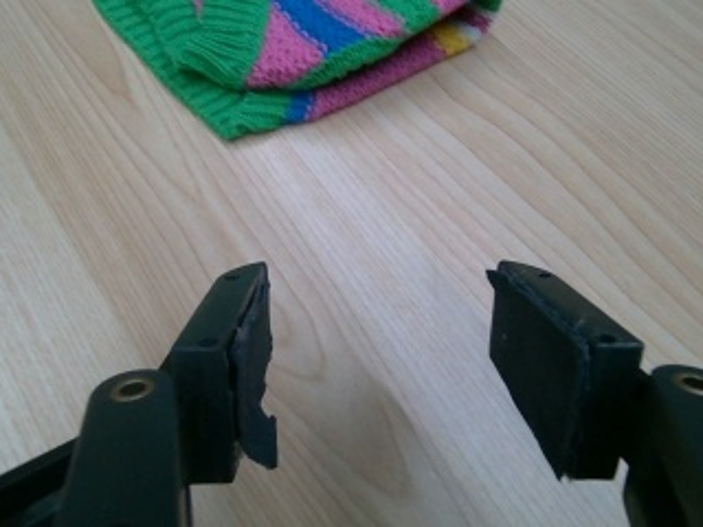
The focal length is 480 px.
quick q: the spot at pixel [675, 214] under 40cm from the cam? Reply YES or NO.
YES.
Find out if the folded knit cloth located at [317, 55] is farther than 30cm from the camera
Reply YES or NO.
NO.
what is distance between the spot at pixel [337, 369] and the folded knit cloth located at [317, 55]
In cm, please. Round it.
11
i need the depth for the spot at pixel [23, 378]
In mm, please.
122
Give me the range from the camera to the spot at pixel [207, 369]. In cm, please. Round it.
7
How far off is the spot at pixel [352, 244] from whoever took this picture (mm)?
153
